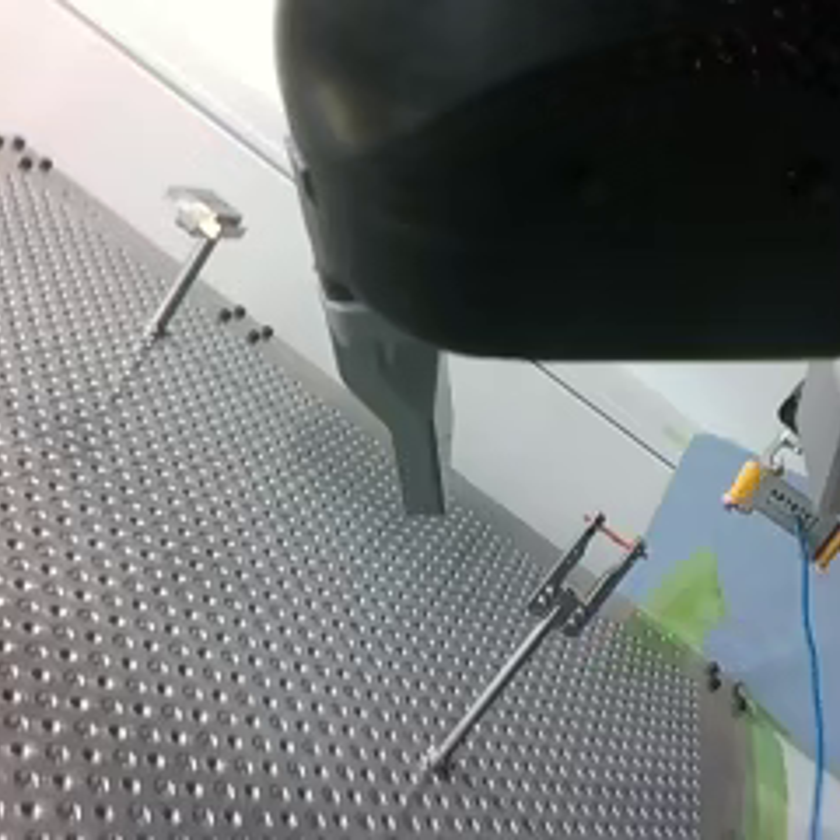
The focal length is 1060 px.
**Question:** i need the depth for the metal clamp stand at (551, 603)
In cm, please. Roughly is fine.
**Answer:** 54 cm

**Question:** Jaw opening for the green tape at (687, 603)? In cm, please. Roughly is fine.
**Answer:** 6 cm

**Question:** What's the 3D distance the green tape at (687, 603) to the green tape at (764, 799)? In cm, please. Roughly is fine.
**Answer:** 22 cm

